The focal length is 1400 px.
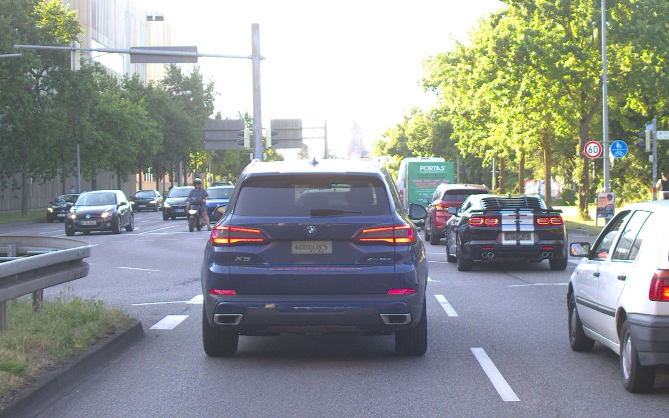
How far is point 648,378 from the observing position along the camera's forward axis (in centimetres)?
988

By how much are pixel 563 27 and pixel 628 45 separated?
3.97 metres

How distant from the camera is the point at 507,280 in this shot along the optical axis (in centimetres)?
2250

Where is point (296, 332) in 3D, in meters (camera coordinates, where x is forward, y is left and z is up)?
(11.07, 0.30, -0.97)

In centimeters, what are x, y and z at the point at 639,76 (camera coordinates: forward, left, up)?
(5086, -1112, 480)

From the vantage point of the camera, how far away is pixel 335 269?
36.5ft

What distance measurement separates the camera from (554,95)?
53476mm

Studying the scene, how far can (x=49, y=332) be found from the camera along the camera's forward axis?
1211cm

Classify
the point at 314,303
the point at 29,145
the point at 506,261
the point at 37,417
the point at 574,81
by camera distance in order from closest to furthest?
the point at 37,417 < the point at 314,303 < the point at 506,261 < the point at 574,81 < the point at 29,145

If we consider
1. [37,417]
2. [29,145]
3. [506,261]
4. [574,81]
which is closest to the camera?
[37,417]

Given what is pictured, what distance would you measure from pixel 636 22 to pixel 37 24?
1073 inches

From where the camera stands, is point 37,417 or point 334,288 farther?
point 334,288

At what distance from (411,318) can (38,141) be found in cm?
6093

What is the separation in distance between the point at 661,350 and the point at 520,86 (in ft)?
145

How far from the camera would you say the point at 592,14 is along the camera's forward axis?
5105cm

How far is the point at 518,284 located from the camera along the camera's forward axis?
21376 mm

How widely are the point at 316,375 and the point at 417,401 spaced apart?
1328 millimetres

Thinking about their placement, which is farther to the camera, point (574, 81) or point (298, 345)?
point (574, 81)

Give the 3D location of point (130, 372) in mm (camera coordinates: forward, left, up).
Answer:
(11914, 1736, -1377)

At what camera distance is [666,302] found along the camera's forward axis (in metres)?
9.47

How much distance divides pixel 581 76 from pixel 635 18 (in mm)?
3546

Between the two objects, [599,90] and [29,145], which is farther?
[29,145]

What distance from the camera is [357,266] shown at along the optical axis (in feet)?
36.5
